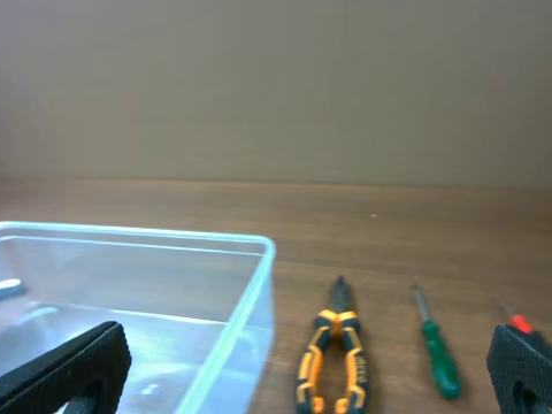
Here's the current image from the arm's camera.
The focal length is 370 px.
1. For the green screwdriver at pixel (443,362) to end up at the orange-and-black pliers at pixel (335,322), does it shift right or left?
Left
2. If the gripper moves 70 millimetres forward, will its fingertips undershoot the green screwdriver at pixel (443,362)?
Yes
3. Gripper should avoid the green screwdriver at pixel (443,362). Up or down in the image?
Up
